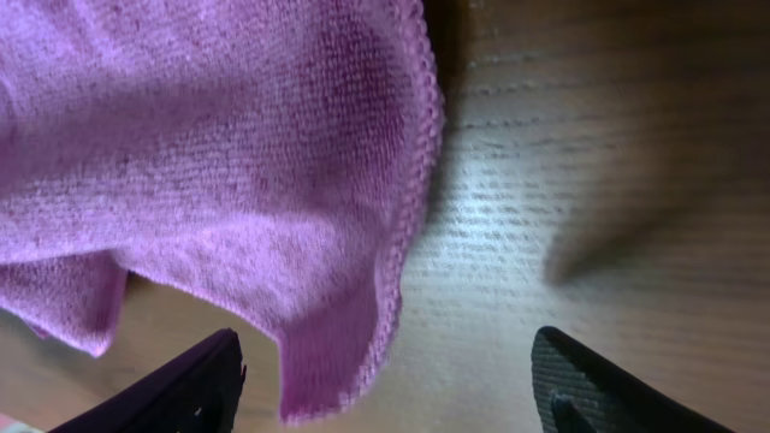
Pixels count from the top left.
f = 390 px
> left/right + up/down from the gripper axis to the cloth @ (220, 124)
left 3.8 centimetres and up 5.2 centimetres
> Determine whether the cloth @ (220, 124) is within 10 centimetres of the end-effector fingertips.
yes
